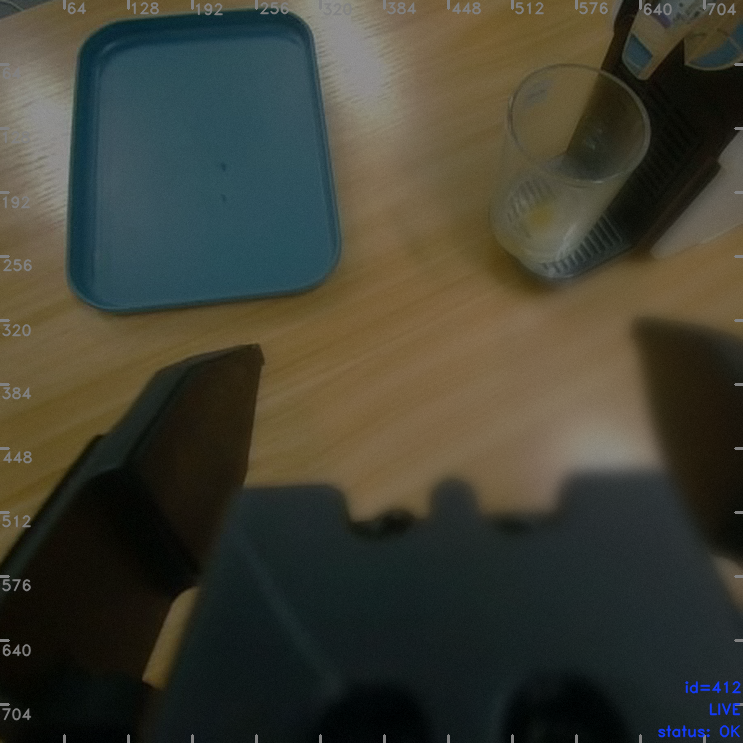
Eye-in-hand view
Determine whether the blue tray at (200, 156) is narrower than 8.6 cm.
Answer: nope
